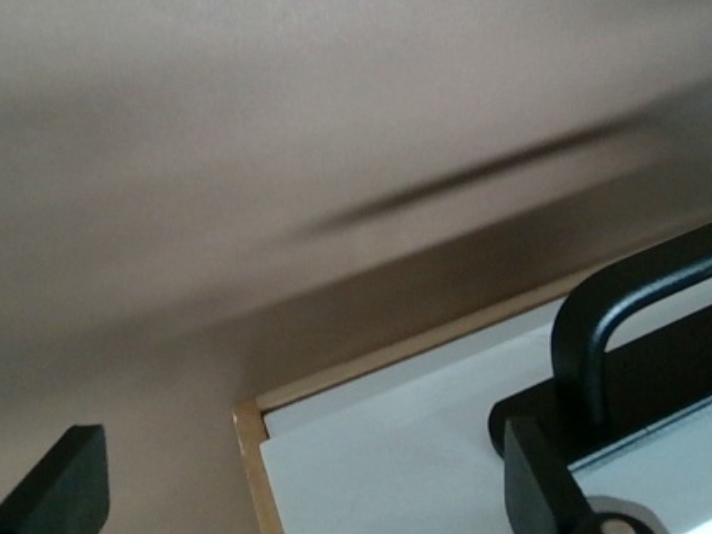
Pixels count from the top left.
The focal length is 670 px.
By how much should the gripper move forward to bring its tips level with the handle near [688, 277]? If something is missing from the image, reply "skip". 2.8 cm.
